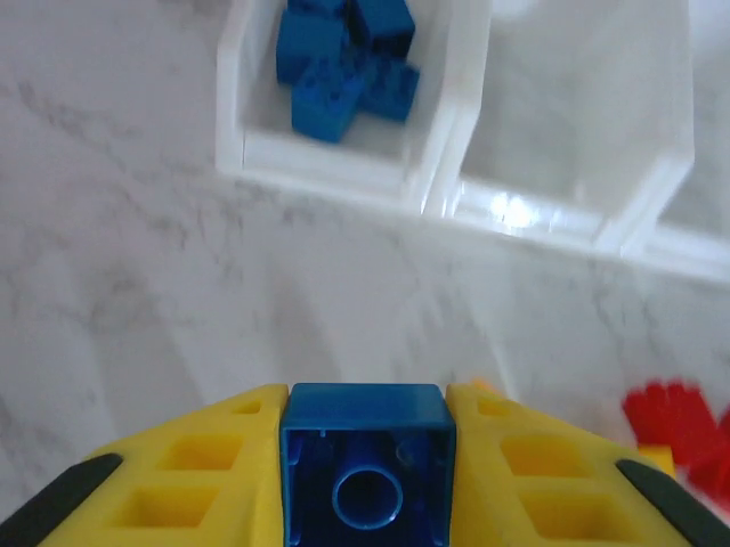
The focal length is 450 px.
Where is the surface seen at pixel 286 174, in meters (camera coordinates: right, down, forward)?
(-0.043, -0.054, 0.250)

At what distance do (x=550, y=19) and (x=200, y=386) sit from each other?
335mm

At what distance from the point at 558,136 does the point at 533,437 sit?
30.2 cm

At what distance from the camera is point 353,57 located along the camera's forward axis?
28.9 centimetres

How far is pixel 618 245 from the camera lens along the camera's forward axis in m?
0.269

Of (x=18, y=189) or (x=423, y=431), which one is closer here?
(x=423, y=431)

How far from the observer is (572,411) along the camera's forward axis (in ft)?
0.906

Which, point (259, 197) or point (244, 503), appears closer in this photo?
point (244, 503)

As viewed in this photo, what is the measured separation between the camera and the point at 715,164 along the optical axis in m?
0.336

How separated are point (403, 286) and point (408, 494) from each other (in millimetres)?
195

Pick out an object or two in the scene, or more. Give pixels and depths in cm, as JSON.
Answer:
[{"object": "blue lego", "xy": [365, 462], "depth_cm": 8.2}]

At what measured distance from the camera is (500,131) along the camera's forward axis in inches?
12.40

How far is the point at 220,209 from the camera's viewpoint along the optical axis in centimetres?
27.4

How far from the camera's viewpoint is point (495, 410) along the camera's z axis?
8.1cm

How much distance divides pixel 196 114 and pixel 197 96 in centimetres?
1.3

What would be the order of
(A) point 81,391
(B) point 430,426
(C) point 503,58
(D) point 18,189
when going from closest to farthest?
(B) point 430,426, (A) point 81,391, (D) point 18,189, (C) point 503,58

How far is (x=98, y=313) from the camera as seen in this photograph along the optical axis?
24.9cm

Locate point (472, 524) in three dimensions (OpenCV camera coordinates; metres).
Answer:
(0.017, 0.040, 0.070)
